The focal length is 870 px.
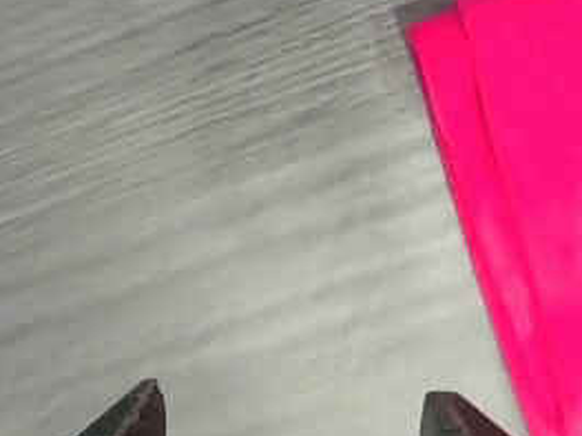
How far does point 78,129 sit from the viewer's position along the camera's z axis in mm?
188

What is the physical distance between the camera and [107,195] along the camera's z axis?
7.64 inches

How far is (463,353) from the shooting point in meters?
0.206

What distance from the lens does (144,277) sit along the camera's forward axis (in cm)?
20.2

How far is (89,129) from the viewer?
0.617ft

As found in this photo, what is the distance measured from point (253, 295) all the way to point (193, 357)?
23 mm

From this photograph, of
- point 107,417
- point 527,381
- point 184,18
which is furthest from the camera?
point 527,381

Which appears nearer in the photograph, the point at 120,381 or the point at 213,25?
the point at 213,25

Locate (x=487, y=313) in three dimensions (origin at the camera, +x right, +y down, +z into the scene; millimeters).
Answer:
(46, 22, 201)

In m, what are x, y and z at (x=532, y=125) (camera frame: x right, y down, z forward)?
(0.049, -0.019, 0.177)

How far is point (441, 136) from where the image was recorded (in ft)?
0.602

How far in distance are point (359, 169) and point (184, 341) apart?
0.199 ft

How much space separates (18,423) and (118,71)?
0.098 metres

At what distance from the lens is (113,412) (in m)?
0.130

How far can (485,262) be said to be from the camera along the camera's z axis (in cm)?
19.4

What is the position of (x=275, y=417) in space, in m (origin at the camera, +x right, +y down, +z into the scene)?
(-0.004, 0.050, 0.216)

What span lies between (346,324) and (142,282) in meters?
0.049

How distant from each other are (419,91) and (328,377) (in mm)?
73

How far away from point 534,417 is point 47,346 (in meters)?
0.121

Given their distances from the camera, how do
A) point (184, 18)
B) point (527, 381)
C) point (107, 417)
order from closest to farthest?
1. point (107, 417)
2. point (184, 18)
3. point (527, 381)

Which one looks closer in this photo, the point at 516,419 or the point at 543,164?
the point at 543,164

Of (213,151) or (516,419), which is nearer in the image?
(213,151)

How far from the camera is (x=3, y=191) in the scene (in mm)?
195
